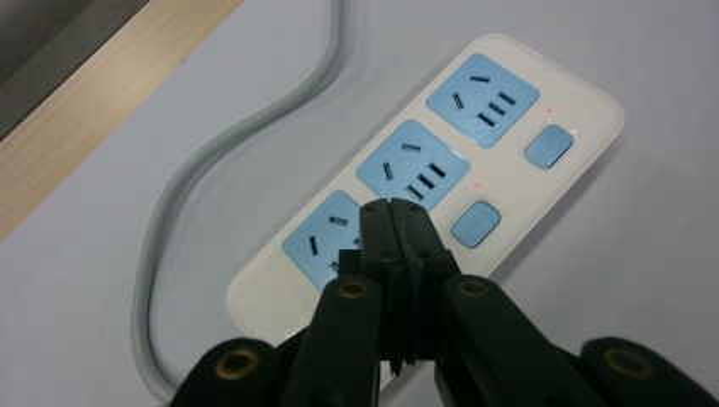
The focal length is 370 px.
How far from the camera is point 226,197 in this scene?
19.4 centimetres

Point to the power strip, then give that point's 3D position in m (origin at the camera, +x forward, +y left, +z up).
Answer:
(509, 160), at (0.142, -0.058, 0.017)

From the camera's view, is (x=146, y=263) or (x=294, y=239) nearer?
(x=294, y=239)

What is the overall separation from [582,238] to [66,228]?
0.884 feet

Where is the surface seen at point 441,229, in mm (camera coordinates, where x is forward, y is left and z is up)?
(139, -31, -10)

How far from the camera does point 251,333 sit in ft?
0.46

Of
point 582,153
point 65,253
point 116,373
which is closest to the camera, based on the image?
point 582,153

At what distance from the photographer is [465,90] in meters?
0.15

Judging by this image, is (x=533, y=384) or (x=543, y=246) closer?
(x=533, y=384)

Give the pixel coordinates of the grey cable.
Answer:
(170, 221)

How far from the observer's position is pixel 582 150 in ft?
0.46

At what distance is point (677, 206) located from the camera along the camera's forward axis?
15.6 centimetres

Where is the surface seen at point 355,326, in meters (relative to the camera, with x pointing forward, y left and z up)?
(0.061, 0.001, -0.020)

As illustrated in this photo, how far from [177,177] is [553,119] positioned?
181 mm

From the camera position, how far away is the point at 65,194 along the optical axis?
217mm

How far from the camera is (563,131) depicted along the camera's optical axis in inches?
5.60

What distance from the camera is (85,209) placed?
0.21 meters

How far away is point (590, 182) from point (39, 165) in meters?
0.34

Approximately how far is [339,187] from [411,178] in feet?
0.10
